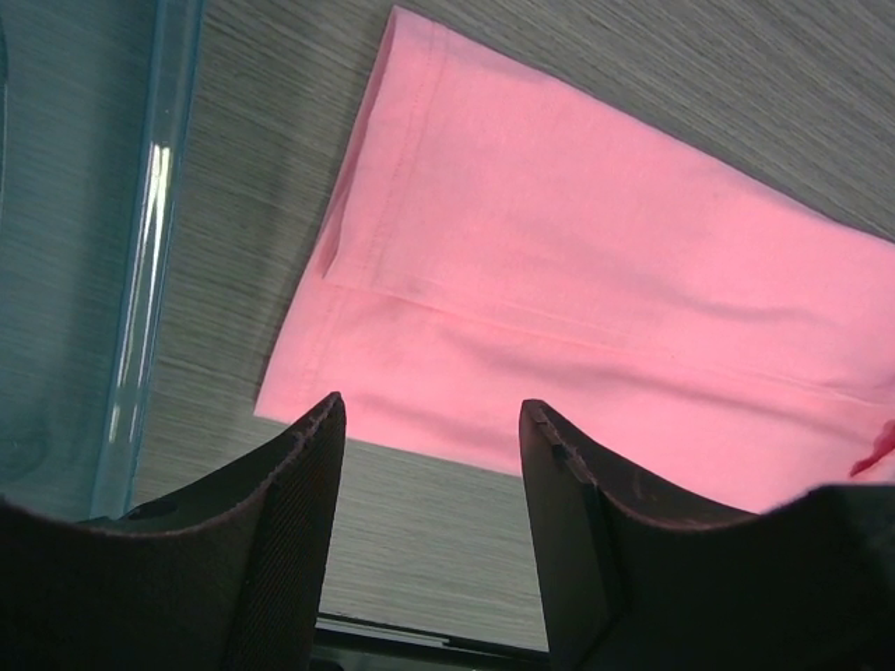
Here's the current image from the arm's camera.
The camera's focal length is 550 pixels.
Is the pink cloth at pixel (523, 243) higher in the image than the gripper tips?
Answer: yes
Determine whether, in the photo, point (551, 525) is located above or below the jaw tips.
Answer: below
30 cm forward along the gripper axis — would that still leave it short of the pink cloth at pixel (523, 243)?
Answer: no
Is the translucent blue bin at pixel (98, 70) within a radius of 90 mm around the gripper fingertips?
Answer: no
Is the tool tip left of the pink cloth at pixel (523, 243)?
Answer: yes
